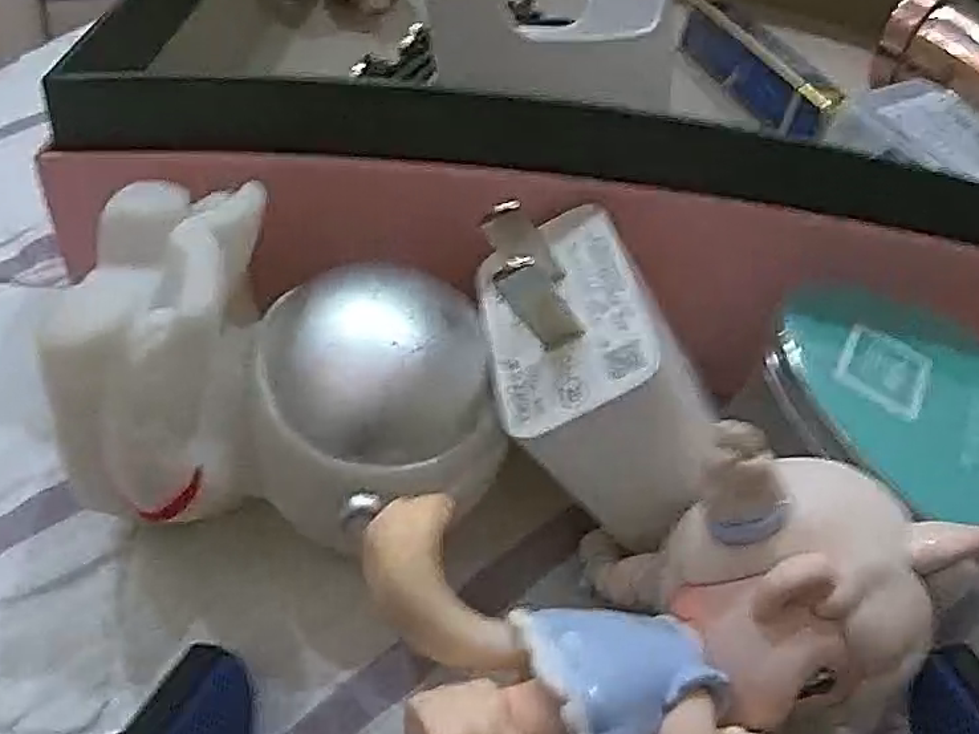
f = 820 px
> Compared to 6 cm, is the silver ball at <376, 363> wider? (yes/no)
no
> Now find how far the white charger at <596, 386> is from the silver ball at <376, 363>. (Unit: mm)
31 mm
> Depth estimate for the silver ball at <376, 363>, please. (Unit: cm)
11.0 cm
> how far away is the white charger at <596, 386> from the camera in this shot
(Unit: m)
0.105 m
